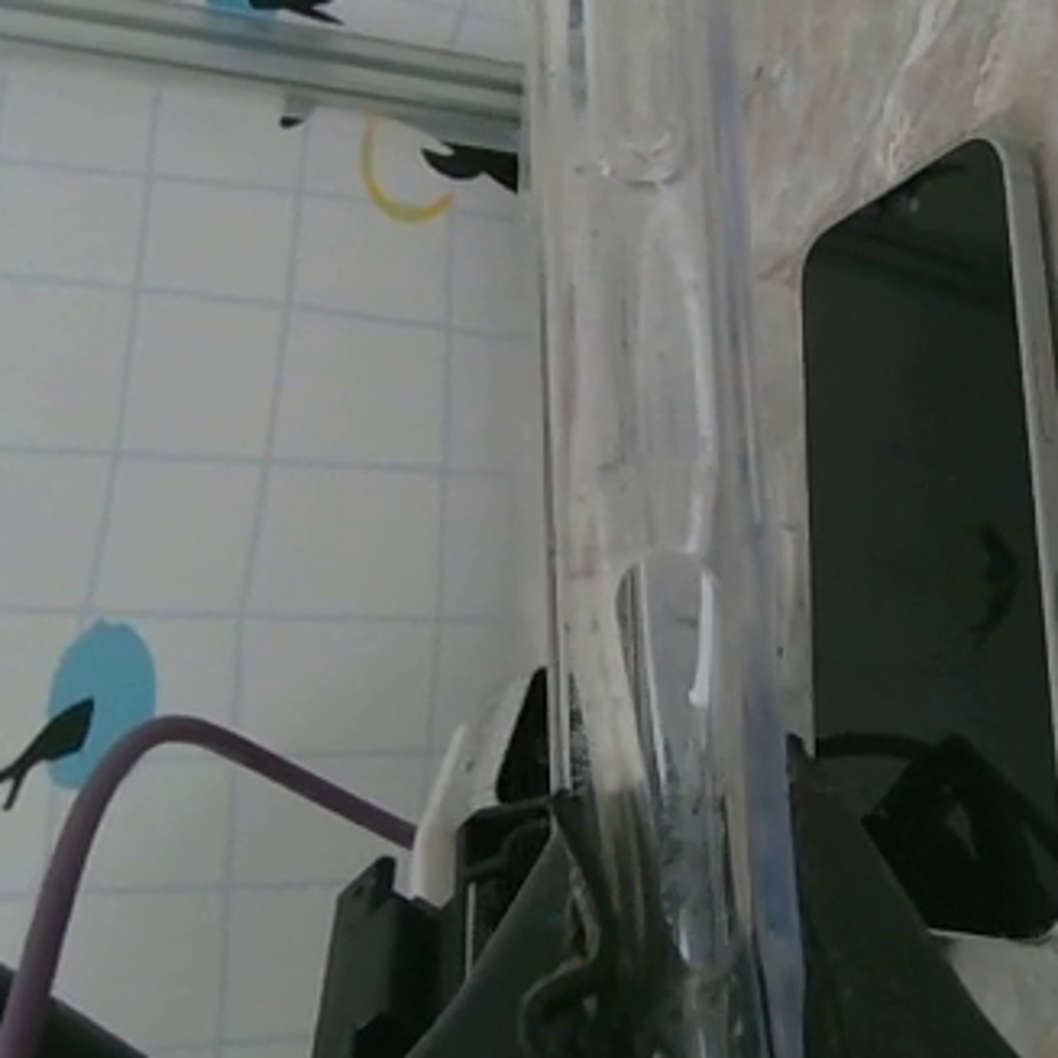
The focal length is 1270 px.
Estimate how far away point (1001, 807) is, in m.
0.223
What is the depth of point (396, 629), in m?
0.697
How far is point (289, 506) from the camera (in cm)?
69.7
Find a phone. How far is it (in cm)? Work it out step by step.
Position in the image: (949, 684)
Endpoints: (905, 182), (970, 936)
Size in pixels = sqrt((970 - 905)**2 + (936 - 182)**2) = 757 px
Actual size ~ 14.9 cm
Distance from the camera = focal length * actual size / size in pixels = 1270 * 14.9 / 757 = 25.0 cm
